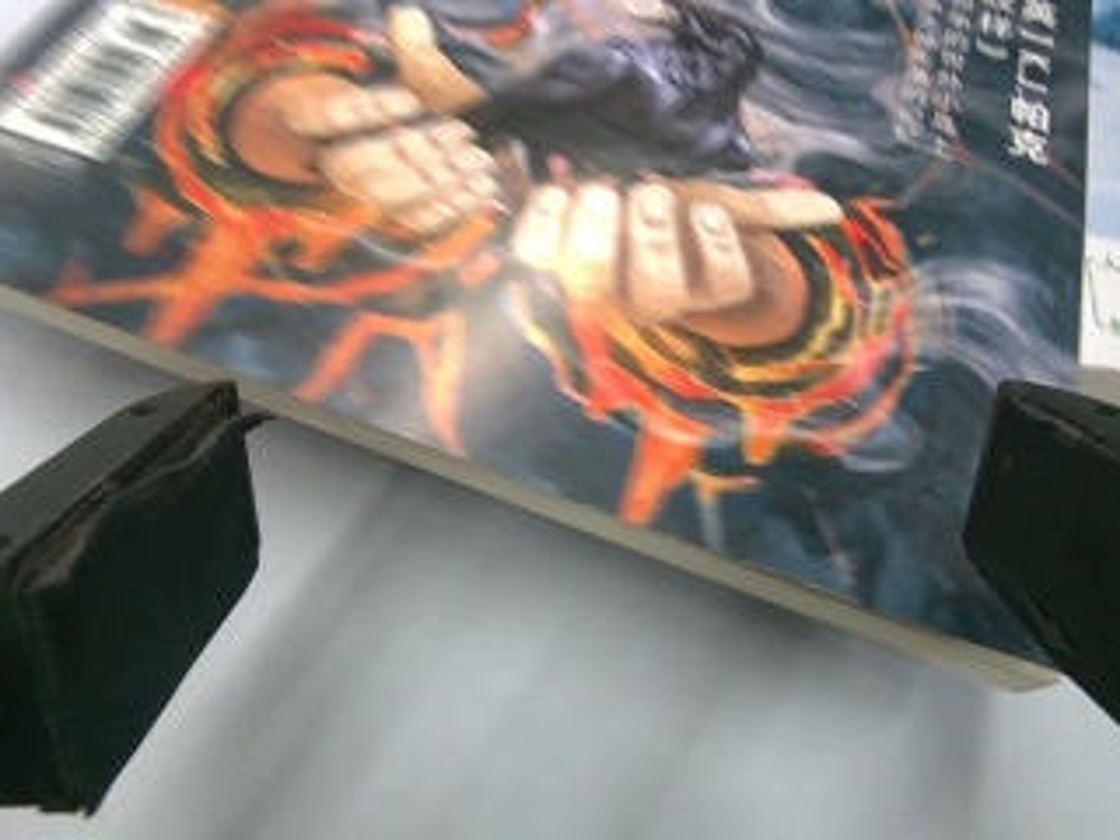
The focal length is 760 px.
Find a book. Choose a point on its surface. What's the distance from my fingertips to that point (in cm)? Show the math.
Where the fingertips would meet: pixel (627, 469), depth ~ 11.4 cm
Book: pixel (631, 253), depth ~ 11.1 cm
Forward = object depth - fingertip depth = 11.1 - 11.4 = -0.3 cm
Right of the fingertips ~ 0.1 cm
Down from the fingertips ~ -3.2 cm
Distance = sqrt(forward**2 + right**2 + down**2) = sqrt((-0.3)**2 + 0.1**2 + (-3.2)**2) = 3.2 cm
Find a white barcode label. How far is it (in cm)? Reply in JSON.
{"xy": [82, 99], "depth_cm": 11.1}
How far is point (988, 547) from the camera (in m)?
0.087
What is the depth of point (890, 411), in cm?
10.3
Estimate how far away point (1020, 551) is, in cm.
8.2
